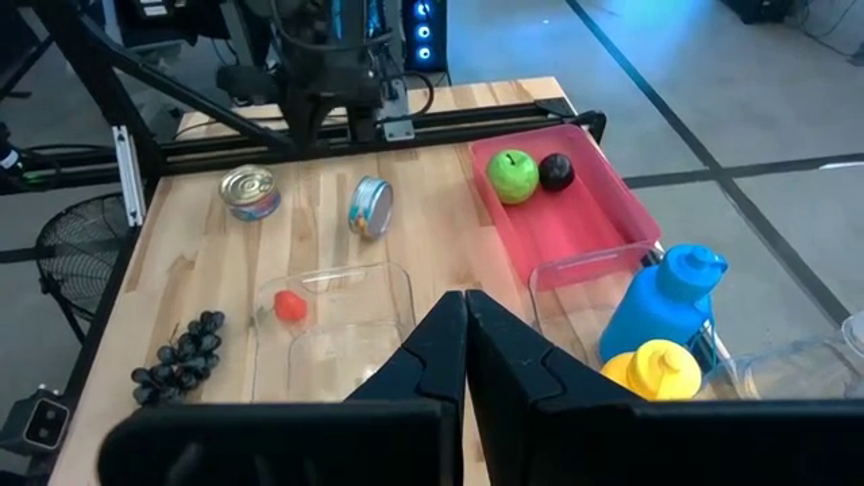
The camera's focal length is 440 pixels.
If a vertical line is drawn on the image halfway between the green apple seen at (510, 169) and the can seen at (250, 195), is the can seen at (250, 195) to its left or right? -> Left
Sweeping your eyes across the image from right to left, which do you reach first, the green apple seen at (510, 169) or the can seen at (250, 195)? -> The green apple
